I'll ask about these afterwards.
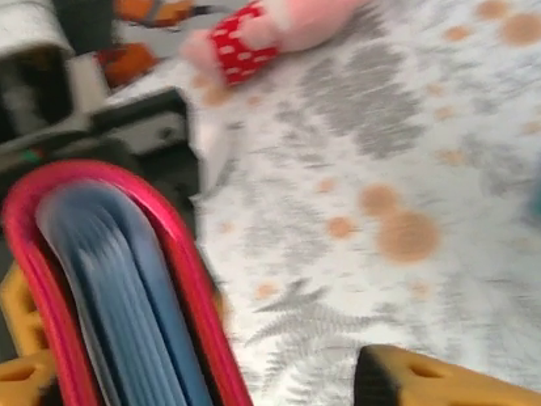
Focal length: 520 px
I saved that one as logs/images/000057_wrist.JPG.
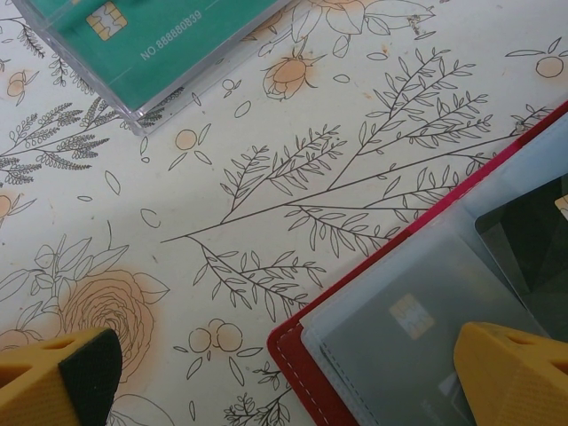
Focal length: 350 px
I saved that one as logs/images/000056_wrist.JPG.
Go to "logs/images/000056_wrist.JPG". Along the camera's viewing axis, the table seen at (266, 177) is 5.1 in out.
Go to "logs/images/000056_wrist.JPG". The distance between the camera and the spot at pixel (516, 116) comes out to 4.5 in.
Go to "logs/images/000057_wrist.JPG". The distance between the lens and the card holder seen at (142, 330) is 2.9 in.
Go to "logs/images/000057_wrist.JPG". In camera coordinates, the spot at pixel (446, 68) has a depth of 19.0 in.
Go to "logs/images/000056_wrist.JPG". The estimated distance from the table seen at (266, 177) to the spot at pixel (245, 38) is 2.4 in.
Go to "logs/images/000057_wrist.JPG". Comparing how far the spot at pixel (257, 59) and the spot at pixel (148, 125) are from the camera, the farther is the spot at pixel (257, 59).
